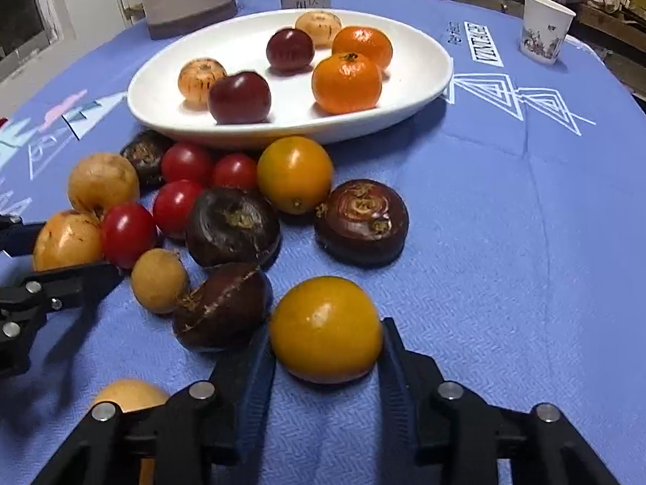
Comparing the smooth yellow-orange fruit seen at (325, 328) with the paper cup seen at (547, 19), the nearer to the camera is the smooth yellow-orange fruit.
The width of the smooth yellow-orange fruit seen at (325, 328) is 3.6 cm.
Looking through the camera, the white plate seen at (418, 73) is about 23.5 cm away.
The estimated distance from the paper cup seen at (547, 19) to the smooth yellow-orange fruit seen at (325, 328) is 43.2 cm.
